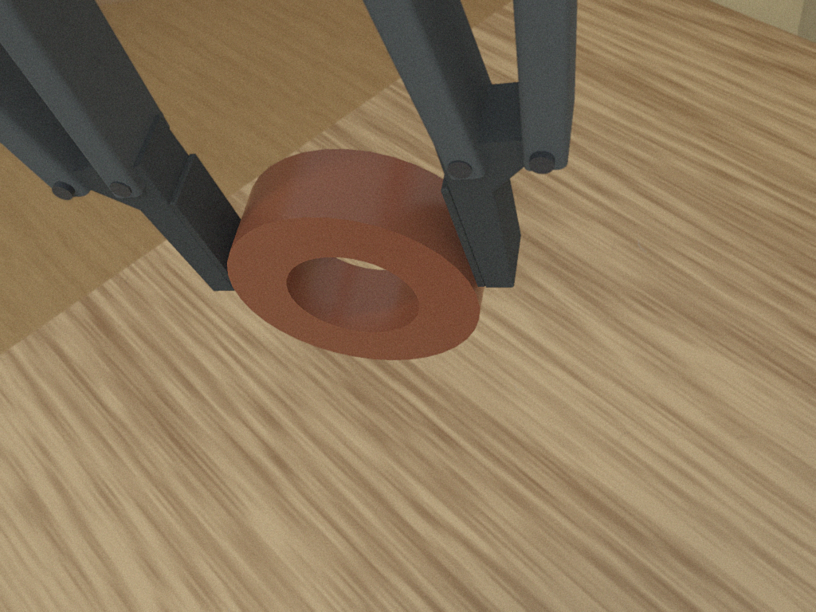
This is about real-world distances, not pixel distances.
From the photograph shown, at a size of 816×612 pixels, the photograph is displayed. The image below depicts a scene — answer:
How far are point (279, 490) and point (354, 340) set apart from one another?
0.240 meters

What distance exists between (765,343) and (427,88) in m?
0.372

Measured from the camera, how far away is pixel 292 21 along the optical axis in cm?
234.1

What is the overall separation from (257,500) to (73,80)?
313mm

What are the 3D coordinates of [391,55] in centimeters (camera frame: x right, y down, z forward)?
(-0.3, -4.0, 14.1)

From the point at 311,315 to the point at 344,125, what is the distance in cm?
41.5

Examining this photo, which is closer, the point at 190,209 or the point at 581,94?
the point at 190,209

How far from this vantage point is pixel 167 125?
0.196 metres

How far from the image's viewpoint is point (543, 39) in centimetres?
13.4

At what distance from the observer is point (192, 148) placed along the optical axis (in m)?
2.070

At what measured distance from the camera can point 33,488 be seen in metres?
0.463

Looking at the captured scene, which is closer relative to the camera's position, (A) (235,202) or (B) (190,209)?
(B) (190,209)

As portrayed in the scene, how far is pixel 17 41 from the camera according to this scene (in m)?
0.153

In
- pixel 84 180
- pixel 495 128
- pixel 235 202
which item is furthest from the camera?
pixel 235 202

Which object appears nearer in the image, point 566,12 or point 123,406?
point 566,12

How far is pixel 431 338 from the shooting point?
0.218m

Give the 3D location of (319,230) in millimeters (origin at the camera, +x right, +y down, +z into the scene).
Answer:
(-19, -16, 187)

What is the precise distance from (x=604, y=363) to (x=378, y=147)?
0.737ft

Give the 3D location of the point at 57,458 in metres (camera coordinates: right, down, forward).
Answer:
(-0.188, 0.082, 0.473)

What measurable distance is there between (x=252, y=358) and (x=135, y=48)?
2.092 meters

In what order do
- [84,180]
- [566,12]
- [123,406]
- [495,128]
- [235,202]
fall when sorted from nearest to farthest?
1. [566,12]
2. [495,128]
3. [84,180]
4. [123,406]
5. [235,202]

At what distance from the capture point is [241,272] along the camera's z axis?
8.16 inches

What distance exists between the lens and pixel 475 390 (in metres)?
0.468
